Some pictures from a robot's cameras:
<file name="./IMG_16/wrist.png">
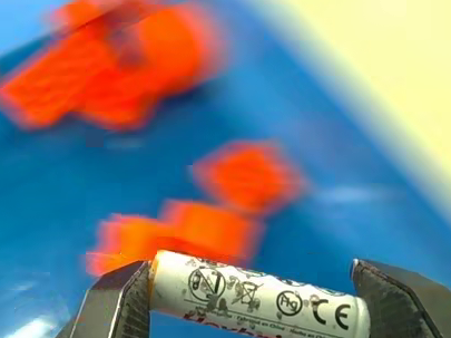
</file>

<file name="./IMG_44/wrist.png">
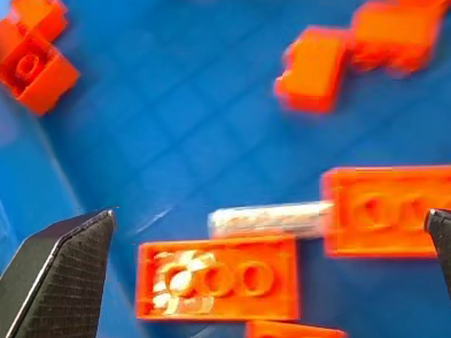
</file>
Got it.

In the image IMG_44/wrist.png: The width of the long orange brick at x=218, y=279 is 30 mm.
